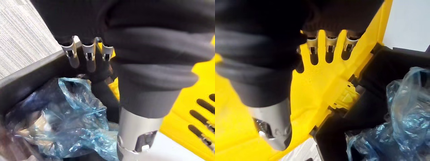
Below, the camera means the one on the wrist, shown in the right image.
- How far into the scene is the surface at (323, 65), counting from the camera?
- 257mm
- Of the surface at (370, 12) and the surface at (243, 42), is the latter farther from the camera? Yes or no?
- no
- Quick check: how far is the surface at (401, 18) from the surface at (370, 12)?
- 391mm
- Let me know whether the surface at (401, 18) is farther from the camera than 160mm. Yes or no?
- yes
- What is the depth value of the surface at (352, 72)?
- 293mm
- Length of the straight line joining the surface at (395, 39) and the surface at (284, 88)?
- 437mm
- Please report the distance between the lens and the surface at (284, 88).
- 57mm
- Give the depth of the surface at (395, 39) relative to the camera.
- 351mm
